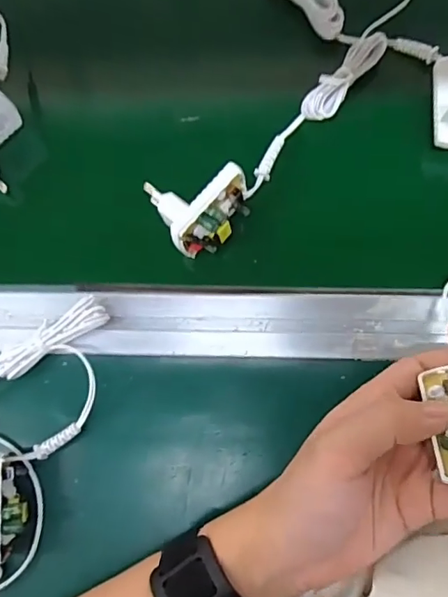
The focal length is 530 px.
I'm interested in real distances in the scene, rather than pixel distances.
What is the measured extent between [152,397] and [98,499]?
0.234 ft

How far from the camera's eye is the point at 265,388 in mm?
334

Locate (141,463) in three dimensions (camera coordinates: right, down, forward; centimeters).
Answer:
(-5.2, 10.5, 33.6)

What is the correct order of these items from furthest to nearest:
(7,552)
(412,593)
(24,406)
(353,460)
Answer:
(24,406) > (7,552) > (412,593) > (353,460)

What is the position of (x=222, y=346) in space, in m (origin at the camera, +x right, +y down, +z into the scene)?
(0.000, 0.031, 0.337)

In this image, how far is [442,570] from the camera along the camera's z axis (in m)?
0.254

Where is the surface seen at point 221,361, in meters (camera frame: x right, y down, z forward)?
(-0.001, 0.040, 0.334)

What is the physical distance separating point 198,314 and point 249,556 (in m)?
0.152

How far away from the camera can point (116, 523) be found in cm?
33.2

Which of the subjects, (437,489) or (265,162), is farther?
(265,162)

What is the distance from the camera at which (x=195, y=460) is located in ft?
1.107

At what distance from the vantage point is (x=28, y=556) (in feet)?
1.041

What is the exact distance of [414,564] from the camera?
26.2 centimetres

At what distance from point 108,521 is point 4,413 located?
0.099m

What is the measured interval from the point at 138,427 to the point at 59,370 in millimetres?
63

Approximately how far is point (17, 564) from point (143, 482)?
84 mm

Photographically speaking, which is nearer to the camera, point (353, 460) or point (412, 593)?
point (353, 460)

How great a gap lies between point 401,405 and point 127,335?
0.185 metres

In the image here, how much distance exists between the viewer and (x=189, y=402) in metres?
0.338

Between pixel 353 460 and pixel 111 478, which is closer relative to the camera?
pixel 353 460

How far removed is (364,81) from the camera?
0.362 meters

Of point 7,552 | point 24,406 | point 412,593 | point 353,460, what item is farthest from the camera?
point 24,406

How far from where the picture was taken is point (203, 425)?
338mm
